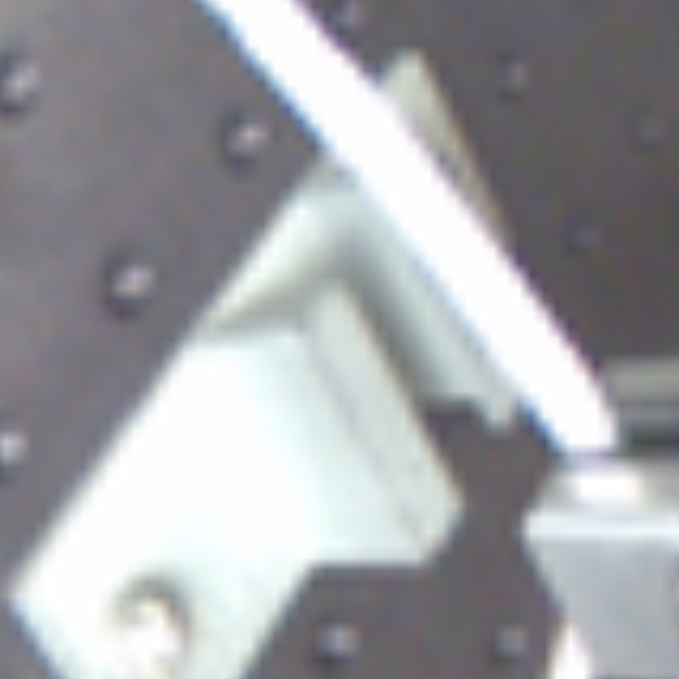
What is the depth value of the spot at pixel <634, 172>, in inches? Looks like 9.5 in.
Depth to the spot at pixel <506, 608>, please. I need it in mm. Estimated at 212 mm.
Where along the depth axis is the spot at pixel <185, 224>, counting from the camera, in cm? Roughly 18.1 cm.
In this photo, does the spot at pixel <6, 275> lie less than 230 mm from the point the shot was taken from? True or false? true
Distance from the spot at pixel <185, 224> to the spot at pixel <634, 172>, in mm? 96 mm
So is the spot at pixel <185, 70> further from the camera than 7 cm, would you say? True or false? true
